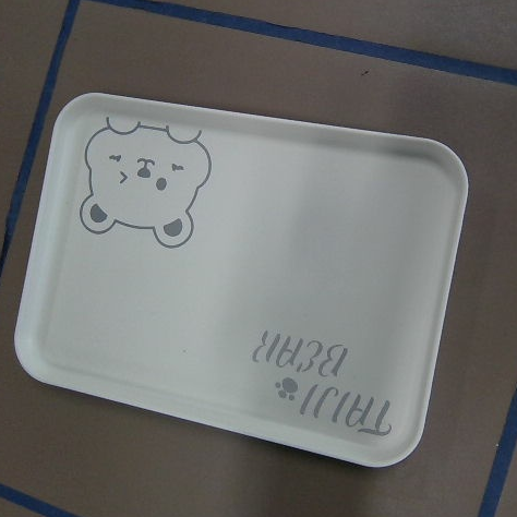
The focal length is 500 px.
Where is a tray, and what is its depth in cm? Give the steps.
Pixel: (239, 273)
Edge pixels: (34, 235), (444, 311)
Span in pixels = √((444 − 34)² + (311 − 235)²) = 417 px
True span ≈ 30.9 cm
Depth = focal length × true span / span in pixels = 500 × 30.9 / 417 = 37.1 cm
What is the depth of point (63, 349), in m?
0.39
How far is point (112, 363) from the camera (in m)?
0.38
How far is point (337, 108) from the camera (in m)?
0.36
